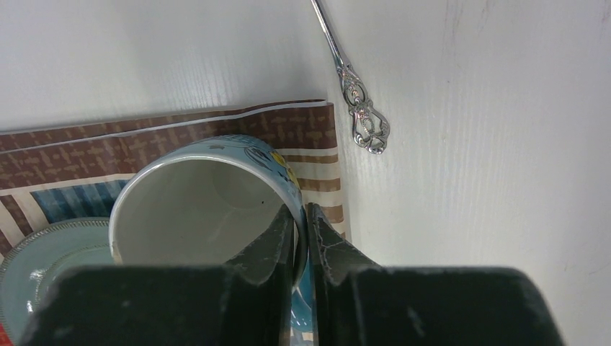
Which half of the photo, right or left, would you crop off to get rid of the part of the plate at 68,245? left
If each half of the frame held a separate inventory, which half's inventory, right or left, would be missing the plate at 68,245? right
